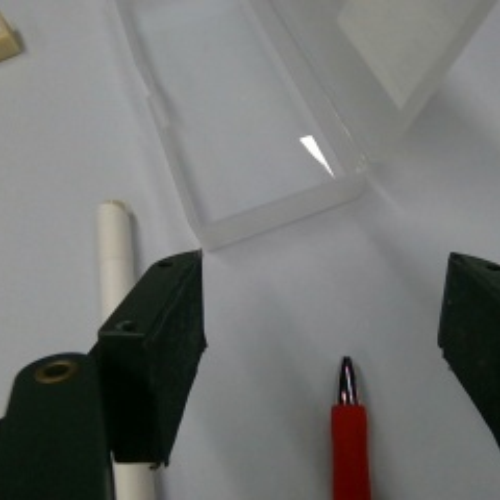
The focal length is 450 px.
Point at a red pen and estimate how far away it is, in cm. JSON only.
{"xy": [351, 473], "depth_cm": 13.8}
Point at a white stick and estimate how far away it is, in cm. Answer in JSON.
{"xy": [134, 473], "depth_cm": 14.3}
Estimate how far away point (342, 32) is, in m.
0.186
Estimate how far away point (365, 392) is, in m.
0.155
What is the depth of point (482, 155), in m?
0.195
